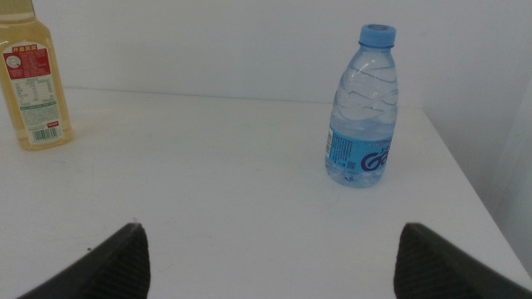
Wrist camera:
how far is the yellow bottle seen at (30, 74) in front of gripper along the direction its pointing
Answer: Estimated 33.2 centimetres.
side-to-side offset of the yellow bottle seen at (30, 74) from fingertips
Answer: 24.3 centimetres left to line up with the yellow bottle seen at (30, 74).
